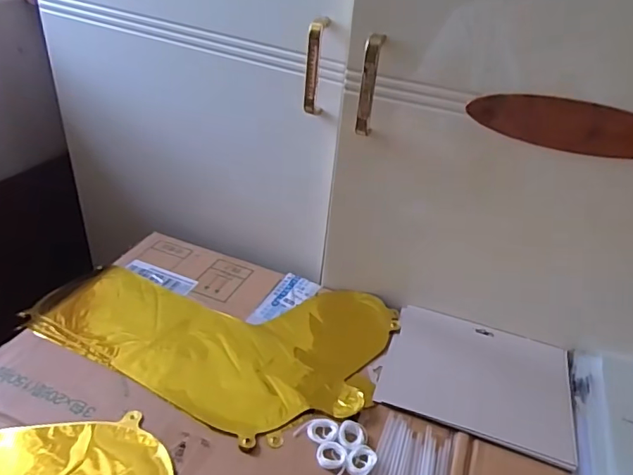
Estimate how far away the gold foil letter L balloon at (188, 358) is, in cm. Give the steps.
Edges: (26, 313), (383, 351)
Physical size ≈ 42.1 cm
Apparent size = sqrt((383 - 26)^2 + (351 - 313)^2) = 359 px
Focal length ≈ 510 px
Distance from the camera = focal length * physical size / apparent size = 510 * 42.1 / 359 = 59.8 cm
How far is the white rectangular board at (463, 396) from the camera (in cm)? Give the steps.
Edges: (371, 365), (575, 437)
Physical size ≈ 24.1 cm
Apparent size = sqrt((575 - 371)^2 + (437 - 365)^2) = 216 px
Distance from the camera = focal length * physical size / apparent size = 510 * 24.1 / 216 = 56.9 cm
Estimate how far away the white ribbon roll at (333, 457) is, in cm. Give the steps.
Edges: (315, 455), (347, 455)
Physical size ≈ 2.9 cm
Apparent size = 347 - 315 = 32 px
Distance from the camera = focal length * physical size / apparent size = 510 * 2.9 / 32 = 46.2 cm
